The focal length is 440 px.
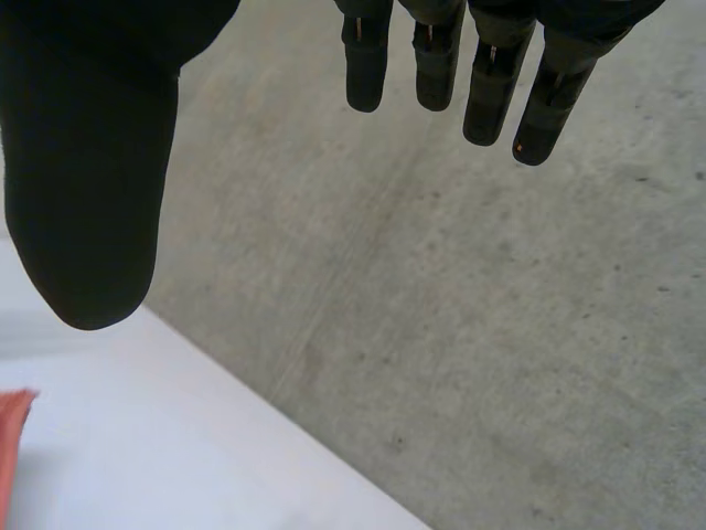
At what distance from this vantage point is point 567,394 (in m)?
0.578

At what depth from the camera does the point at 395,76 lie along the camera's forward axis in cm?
70.2

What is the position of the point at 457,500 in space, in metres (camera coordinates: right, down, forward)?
(0.153, 0.339, 0.612)

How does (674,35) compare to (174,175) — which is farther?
(174,175)

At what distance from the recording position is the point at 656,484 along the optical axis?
1.755 ft

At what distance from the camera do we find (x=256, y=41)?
801 mm

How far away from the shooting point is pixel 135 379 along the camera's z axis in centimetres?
58.2

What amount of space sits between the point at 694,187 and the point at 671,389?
0.258 metres

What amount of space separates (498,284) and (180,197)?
1.942ft

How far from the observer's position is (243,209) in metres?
0.774

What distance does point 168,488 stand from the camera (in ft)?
1.462

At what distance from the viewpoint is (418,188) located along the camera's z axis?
0.673 m

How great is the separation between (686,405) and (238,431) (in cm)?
57.5

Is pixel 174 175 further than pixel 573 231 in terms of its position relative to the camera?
Yes

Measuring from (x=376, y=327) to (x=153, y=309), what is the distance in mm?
437

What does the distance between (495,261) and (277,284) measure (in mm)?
353

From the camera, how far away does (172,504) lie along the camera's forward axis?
43.1cm

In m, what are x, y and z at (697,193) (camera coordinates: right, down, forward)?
(0.445, -0.086, 0.549)

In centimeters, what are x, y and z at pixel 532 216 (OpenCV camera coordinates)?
(25.9, -6.3, 61.4)

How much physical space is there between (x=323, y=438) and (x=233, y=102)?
61.4cm
